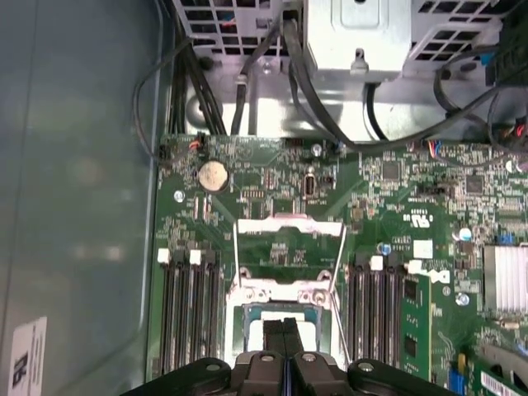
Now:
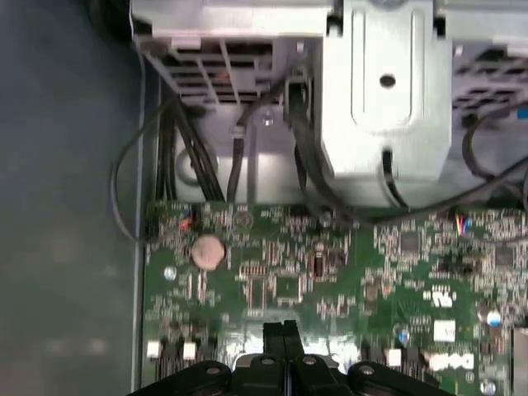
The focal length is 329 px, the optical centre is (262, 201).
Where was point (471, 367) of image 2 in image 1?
[447, 282]
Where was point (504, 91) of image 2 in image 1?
[466, 35]
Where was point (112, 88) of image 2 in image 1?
[138, 24]
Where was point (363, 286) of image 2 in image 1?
[350, 208]
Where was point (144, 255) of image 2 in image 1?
[157, 180]
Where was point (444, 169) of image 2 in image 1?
[421, 114]
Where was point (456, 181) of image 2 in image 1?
[431, 121]
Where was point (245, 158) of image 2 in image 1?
[247, 103]
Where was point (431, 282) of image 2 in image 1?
[410, 206]
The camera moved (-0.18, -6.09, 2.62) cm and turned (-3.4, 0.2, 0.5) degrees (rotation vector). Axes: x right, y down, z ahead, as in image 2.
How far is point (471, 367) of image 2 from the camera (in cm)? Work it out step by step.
In image 1: (447, 282)
Lens distortion: small
Corrected for the turn = (447, 282) rotated by (3.4, -0.2, -0.5) degrees = (444, 260)
Shift in y = 260 − 367 = -107 px
Pixels from centre = 260 − 201 = 59 px
Depth = (focal length × move down − pixels from centre × move ahead) / shift = (329 × (-6.09) − 59 × 2.62) / (-107) = (-2003.61 − 154.58) / (-107) = -2158.19 / (-107) = 20.2 cm
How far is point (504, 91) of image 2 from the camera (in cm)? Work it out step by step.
In image 1: (466, 35)
Lens distortion: small
Corrected for the turn = (466, 35) rotated by (3.4, -0.2, -0.5) degrees = (469, 8)
Shift in y = 8 − 91 = -83 px
Pixels from centre = 8 − 201 = -193 px
Depth = (focal length × move down − pixels from centre × move ahead) / shift = (329 × (-6.09) − (-193) × 2.62) / (-83) = (-2003.61 − (-505.66)) / (-83) = -1497.95 / (-83) = 18.0 cm
